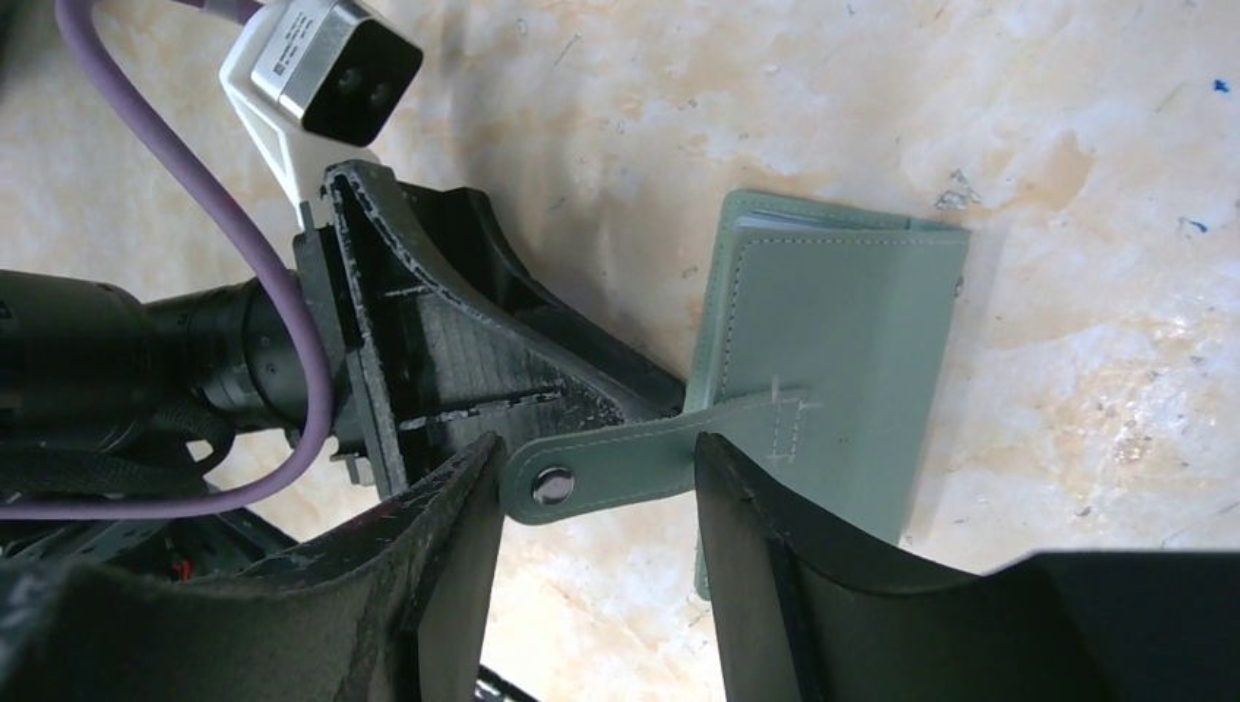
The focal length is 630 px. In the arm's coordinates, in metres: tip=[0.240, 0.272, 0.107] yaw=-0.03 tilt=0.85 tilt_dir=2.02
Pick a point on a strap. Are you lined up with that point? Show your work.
Strap: at (658, 439)
Where the gripper would land if lowered vertically: (603, 442)
Offset right in the picture ≈ 0.014 m
Offset up in the picture ≈ 0.002 m
Picture right, in the arm's axes = (cos(yaw), sin(yaw)) = (cos(-0.03), sin(-0.03)) = (1.000, -0.030)
Picture up, in the arm's axes = (-sin(yaw), cos(yaw)) = (0.030, 1.000)
Move = offset right × picture right + offset up × picture up = 0.014 × (1.000, -0.030) + 0.002 × (0.030, 1.000) = (0.014, 0.002) m
New position = tip + move = (0.240, 0.272) + (0.014, 0.002) = (0.254, 0.274) m
Length of the move = √(0.014² + 0.002²) = 0.014 m
Lined up (within 0.02 m)? 0.014 < 0.02, so yes
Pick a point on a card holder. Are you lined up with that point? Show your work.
Card holder: at (834, 351)
Where the gripper would land if lowered vertically: (603, 442)
Offset right in the picture ≈ 0.043 m
Offset up in the picture ≈ 0.017 m
Picture right, in the arm's axes = (cos(yaw), sin(yaw)) = (cos(-0.03), sin(-0.03)) = (1.000, -0.030)
Picture up, in the arm's axes = (-sin(yaw), cos(yaw)) = (0.030, 1.000)
Move = offset right × picture right + offset up × picture up = 0.043 × (1.000, -0.030) + 0.017 × (0.030, 1.000) = (0.044, 0.016) m
New position = tip + move = (0.240, 0.272) + (0.044, 0.016) = (0.284, 0.288) m
Length of the move = √(0.044² + 0.016²) = 0.047 m
Lined up (within 0.02 m)? 0.047 ≥ 0.02, so no
